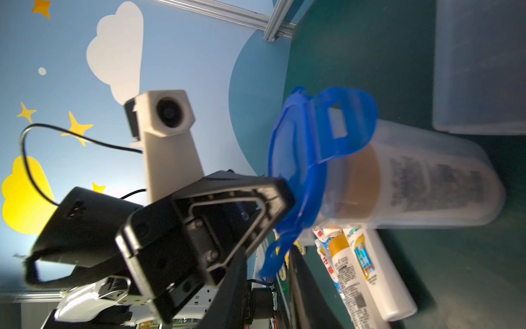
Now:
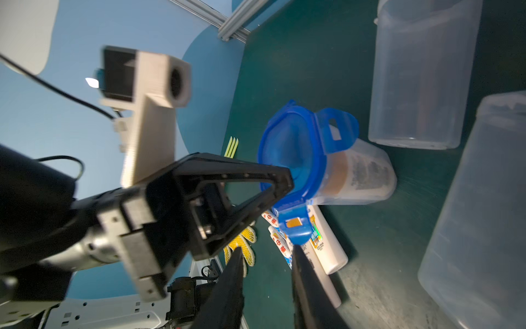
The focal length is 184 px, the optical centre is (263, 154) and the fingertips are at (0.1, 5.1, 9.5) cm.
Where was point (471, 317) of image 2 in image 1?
out of view
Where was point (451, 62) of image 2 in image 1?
out of view
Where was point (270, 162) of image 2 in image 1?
[277, 174]
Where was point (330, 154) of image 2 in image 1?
[331, 159]
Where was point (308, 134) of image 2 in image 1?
[303, 132]
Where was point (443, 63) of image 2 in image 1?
out of view
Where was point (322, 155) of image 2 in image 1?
[317, 161]
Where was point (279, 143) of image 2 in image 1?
[283, 149]
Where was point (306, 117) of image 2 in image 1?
[302, 108]
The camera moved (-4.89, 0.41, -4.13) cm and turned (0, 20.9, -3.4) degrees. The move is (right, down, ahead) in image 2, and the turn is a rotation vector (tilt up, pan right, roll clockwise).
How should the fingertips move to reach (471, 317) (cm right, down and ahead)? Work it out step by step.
Same point in image 1: out of view, so can't triangulate
Depth ~ 11.7 cm
Right of the camera ~ 13.1 cm
Down from the camera ~ 9.7 cm
From the fingertips = (right, down, depth) - fingertips = (13.1, 9.7, 11.7) - (0.1, 5.1, 9.5) = (13.0, 4.6, 2.2) cm
Would closing now pinch that exact spot? no
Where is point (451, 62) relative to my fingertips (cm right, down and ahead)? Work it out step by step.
Same point in image 1: out of view, so can't triangulate
Depth ~ 14.6 cm
Right of the camera ~ 14.9 cm
Down from the camera ~ -6.7 cm
From the fingertips = (right, down, depth) - fingertips = (14.9, -6.7, 14.6) - (0.1, 5.1, 9.5) = (14.8, -11.8, 5.1) cm
Would closing now pinch that exact spot? no
